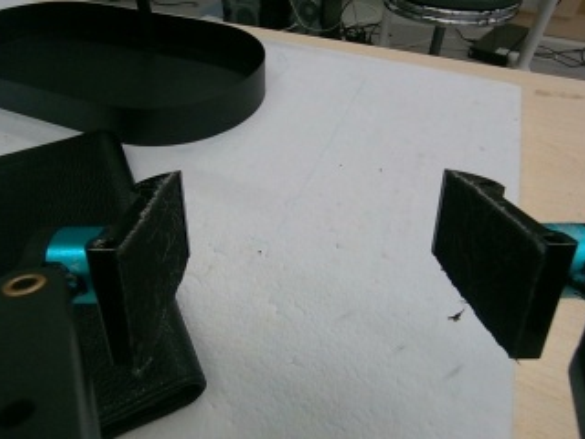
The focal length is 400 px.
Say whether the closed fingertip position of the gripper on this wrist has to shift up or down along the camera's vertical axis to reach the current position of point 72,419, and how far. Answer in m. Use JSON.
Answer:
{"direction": "down", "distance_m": 0.017}

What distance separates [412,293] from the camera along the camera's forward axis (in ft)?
0.63

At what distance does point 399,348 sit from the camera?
17.2 cm

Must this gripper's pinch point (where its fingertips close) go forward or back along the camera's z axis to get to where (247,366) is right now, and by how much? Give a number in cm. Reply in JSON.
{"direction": "forward", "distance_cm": 5.2}

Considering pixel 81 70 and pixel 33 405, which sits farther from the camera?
pixel 81 70

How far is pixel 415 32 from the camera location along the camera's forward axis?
208.7 centimetres

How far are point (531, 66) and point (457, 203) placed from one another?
81.95 inches

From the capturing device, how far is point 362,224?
0.22 m

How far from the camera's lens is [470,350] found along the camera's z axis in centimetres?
17.2

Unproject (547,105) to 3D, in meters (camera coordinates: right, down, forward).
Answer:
(0.215, -0.097, 0.341)

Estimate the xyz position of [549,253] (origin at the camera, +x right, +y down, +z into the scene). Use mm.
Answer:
(46, 6, 72)

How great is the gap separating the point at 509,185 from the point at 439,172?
4.1cm

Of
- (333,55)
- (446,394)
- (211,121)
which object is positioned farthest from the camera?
(333,55)

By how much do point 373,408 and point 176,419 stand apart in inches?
2.99

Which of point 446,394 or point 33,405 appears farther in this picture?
point 446,394

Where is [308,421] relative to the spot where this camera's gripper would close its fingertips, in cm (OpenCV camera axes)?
(0.1, 7.0, 3.8)

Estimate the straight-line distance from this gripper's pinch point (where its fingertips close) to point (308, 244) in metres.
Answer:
0.10

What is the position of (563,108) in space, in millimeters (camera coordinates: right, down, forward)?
(227, -93, 338)

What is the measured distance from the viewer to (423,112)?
0.31 meters

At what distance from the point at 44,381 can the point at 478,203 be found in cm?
8.9

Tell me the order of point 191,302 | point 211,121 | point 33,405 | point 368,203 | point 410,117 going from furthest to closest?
1. point 410,117
2. point 211,121
3. point 368,203
4. point 191,302
5. point 33,405

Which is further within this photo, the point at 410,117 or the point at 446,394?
the point at 410,117

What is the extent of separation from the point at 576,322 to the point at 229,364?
15.9 centimetres

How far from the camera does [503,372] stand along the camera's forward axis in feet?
0.54

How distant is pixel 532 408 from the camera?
0.16 meters

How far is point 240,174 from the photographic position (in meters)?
0.25

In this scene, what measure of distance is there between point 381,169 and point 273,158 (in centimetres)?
7.1
